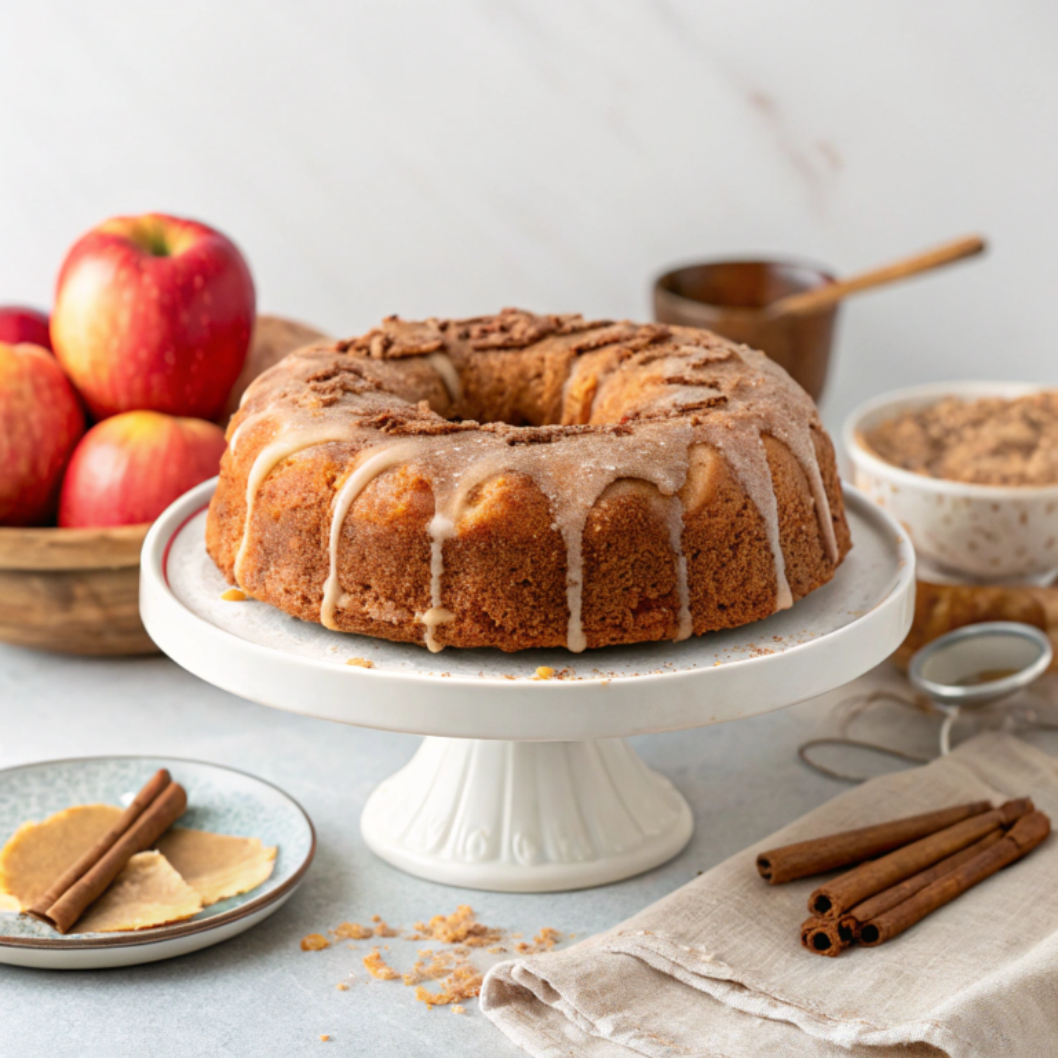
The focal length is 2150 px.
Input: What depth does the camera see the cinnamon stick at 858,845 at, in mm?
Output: 743 mm
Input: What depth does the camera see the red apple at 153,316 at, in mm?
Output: 916 mm
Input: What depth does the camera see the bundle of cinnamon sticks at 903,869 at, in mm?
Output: 731 mm
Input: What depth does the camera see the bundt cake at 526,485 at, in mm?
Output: 694 mm
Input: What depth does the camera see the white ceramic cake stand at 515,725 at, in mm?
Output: 671 mm
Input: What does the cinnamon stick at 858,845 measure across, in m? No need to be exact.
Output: 0.01 m
